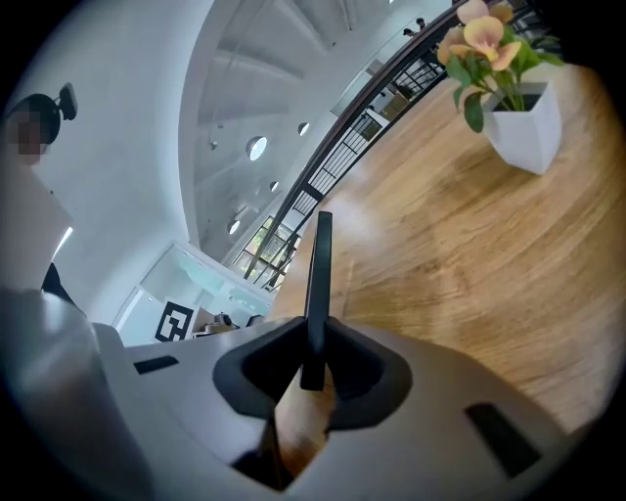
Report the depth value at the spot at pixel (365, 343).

68 millimetres.

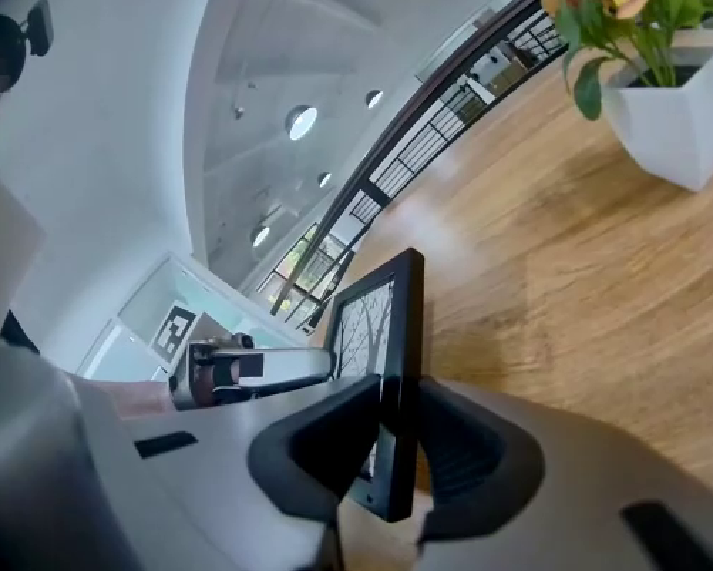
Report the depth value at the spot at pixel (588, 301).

75 millimetres.

